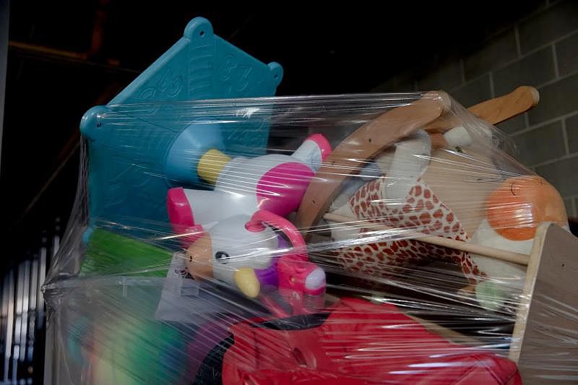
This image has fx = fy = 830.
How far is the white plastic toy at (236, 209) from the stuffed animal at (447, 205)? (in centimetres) 46.9 centimetres
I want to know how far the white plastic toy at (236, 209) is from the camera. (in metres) 1.874 metres
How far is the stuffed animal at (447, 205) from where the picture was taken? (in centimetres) 174.5 centimetres
